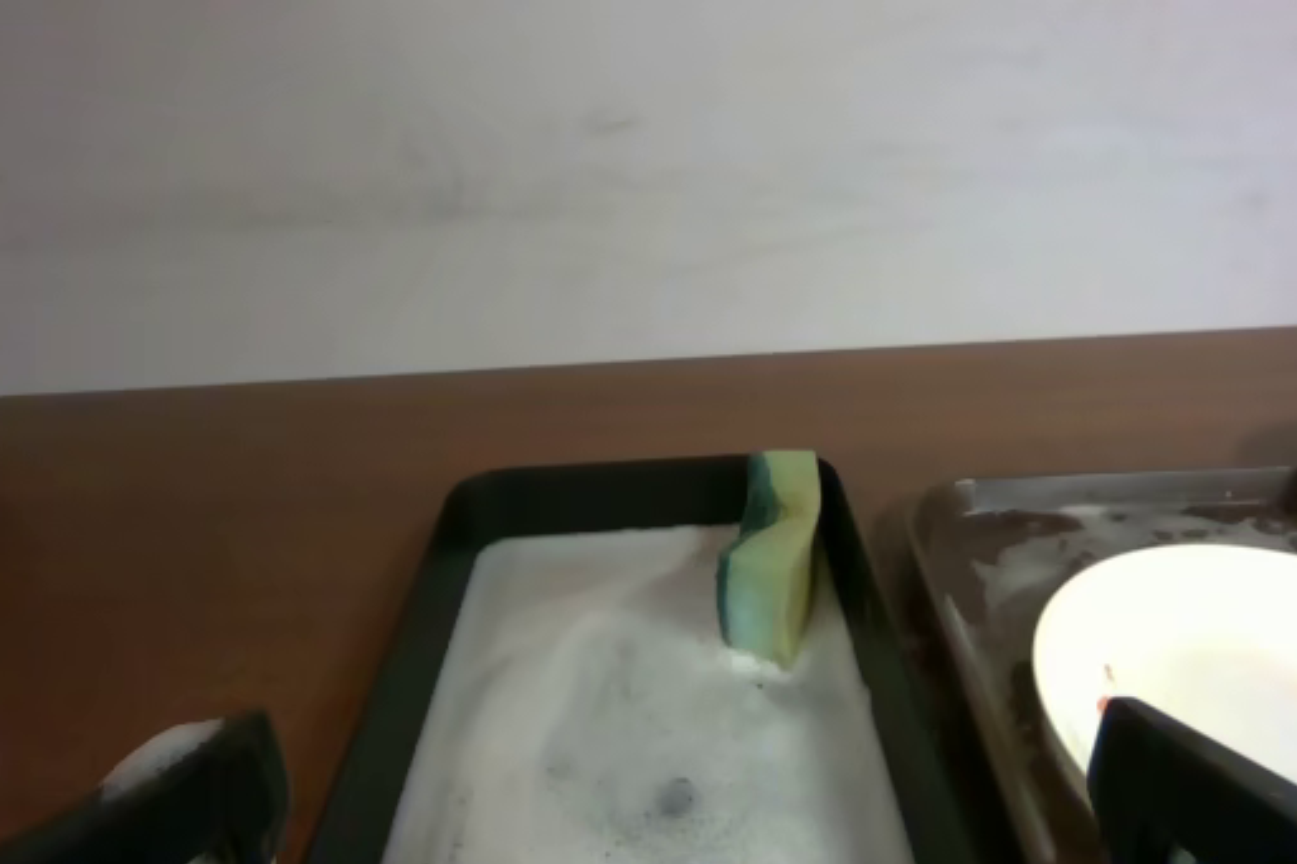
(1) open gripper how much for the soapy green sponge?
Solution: Best guess: 0.035 m.
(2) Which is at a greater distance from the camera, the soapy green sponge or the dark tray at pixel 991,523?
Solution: the dark tray
